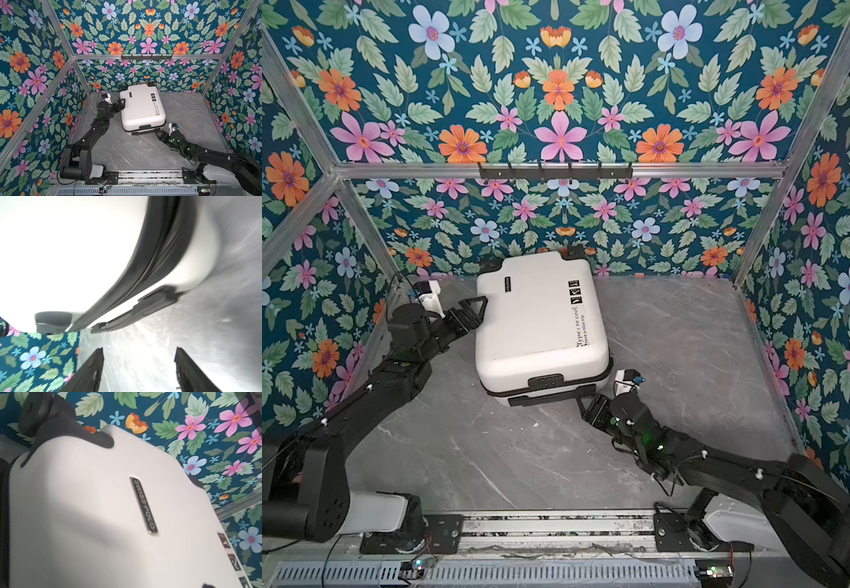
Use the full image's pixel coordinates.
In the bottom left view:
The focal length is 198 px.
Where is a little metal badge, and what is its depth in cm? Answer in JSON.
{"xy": [143, 505], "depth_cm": 19.8}
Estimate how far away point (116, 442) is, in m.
0.231
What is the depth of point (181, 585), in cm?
17.1
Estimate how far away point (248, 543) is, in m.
0.738
